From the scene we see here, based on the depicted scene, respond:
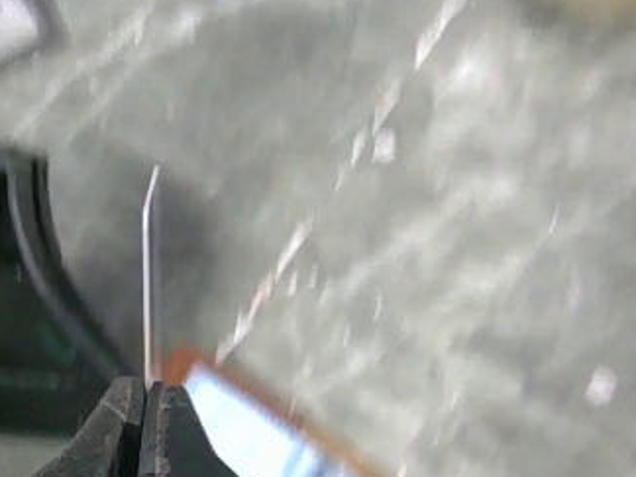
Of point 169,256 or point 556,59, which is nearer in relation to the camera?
point 556,59

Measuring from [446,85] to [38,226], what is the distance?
6.04 inches

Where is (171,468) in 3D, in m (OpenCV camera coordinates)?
(-0.017, 0.027, 0.097)

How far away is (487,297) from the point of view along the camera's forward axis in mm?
289

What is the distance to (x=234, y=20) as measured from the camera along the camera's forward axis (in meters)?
0.373

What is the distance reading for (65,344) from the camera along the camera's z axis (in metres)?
0.302

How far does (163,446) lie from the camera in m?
0.105

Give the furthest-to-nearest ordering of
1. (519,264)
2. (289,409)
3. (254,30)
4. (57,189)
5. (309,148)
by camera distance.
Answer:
(57,189)
(254,30)
(309,148)
(289,409)
(519,264)

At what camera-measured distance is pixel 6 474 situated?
0.360m

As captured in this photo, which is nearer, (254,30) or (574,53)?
(574,53)

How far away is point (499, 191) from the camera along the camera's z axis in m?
0.298

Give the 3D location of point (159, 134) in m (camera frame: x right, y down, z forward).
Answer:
(-0.071, -0.046, 0.374)

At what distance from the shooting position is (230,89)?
0.363 m

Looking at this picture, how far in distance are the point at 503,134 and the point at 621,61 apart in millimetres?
41

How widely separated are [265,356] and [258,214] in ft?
0.187

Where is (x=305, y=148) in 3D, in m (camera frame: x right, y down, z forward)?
(-0.006, -0.035, 0.338)

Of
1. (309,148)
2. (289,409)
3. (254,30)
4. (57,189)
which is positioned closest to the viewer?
(289,409)

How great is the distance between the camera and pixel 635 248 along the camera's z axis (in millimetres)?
273

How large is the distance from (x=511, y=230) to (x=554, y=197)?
0.017 m

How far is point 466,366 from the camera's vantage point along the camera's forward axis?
0.936ft

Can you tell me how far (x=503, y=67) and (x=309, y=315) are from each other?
0.109m

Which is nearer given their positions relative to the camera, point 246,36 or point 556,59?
point 556,59

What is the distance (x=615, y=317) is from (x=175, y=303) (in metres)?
0.164
